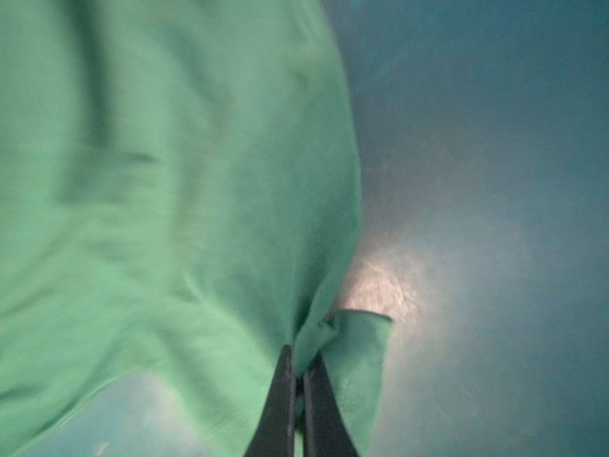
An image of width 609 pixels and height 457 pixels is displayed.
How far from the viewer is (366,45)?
15.4 centimetres

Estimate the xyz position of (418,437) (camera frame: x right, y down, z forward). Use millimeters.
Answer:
(76, 132, 186)

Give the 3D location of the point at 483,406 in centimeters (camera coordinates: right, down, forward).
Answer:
(11.6, 10.8, 18.1)

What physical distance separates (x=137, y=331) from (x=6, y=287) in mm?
89

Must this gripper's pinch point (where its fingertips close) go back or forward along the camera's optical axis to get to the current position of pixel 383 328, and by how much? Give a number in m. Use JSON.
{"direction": "forward", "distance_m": 0.080}

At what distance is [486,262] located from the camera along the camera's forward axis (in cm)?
17.0

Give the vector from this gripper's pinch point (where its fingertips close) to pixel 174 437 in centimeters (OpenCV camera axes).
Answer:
(-9.0, 9.8, 9.4)

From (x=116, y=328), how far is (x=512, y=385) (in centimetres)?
26.5

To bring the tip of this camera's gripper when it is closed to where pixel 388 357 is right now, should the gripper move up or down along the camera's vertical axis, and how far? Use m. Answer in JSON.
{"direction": "down", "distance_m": 0.035}

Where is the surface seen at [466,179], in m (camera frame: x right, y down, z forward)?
(0.100, -0.029, 0.164)

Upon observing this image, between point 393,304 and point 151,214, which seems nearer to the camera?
point 151,214

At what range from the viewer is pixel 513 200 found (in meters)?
0.164

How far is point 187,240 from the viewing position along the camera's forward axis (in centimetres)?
15.1

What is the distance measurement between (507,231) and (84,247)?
26.4cm

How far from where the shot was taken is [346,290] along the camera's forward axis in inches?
6.89

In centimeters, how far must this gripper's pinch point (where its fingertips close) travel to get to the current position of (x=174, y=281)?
10.0

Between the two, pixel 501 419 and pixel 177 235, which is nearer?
pixel 177 235

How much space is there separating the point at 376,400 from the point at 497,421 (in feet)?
0.255

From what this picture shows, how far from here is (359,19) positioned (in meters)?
0.152

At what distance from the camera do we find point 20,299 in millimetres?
163

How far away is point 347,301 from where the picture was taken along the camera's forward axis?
176 mm

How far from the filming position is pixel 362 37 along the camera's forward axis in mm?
154

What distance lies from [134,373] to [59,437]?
0.087m

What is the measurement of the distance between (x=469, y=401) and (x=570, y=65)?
203 millimetres
